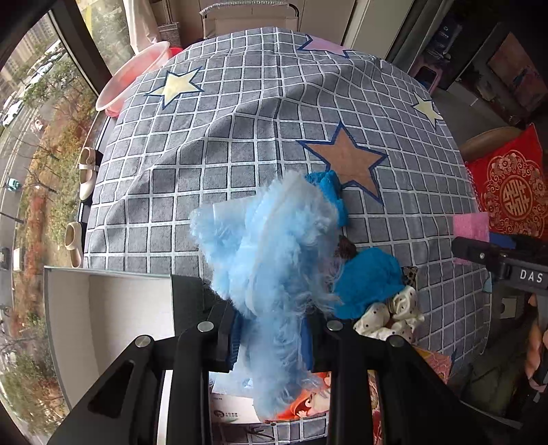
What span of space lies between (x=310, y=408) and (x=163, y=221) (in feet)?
0.97

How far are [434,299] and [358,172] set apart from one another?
251 millimetres

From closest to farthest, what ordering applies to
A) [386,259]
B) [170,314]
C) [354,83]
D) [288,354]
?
[288,354] → [386,259] → [170,314] → [354,83]

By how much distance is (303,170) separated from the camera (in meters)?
0.29

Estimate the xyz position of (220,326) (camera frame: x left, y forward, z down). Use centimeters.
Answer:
(2.0, 7.9, 3.8)

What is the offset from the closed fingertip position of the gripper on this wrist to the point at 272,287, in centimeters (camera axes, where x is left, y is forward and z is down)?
(-0.2, -4.5, -1.2)

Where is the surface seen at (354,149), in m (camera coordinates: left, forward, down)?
(-0.141, 0.308, -0.138)

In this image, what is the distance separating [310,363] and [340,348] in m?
0.01

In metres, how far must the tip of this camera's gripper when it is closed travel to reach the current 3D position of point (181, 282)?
0.09

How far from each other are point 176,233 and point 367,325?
0.25m

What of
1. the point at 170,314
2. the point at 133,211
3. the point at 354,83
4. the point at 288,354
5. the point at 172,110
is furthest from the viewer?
the point at 354,83

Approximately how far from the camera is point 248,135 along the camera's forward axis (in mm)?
301

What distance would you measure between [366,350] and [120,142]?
433mm

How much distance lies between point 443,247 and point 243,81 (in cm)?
48.1

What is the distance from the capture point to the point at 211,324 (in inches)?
3.14

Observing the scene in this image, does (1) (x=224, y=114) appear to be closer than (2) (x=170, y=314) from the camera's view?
No

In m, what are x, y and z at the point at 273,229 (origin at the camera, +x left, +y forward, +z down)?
(-0.002, 0.087, -0.002)

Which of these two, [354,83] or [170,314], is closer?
[170,314]

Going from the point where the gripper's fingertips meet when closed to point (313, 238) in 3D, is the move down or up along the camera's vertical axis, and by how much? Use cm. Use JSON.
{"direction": "up", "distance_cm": 3.3}

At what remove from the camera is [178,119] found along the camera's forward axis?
0.30 meters

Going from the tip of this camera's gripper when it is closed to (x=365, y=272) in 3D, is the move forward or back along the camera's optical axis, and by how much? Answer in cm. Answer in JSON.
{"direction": "forward", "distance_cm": 4.9}

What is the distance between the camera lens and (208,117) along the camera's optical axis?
29.8 cm

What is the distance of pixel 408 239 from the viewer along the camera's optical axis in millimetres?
279

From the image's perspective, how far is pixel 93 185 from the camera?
0.60 metres

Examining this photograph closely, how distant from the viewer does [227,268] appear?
3.76 inches

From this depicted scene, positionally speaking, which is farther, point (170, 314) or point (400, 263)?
point (400, 263)

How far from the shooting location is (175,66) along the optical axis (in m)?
0.32
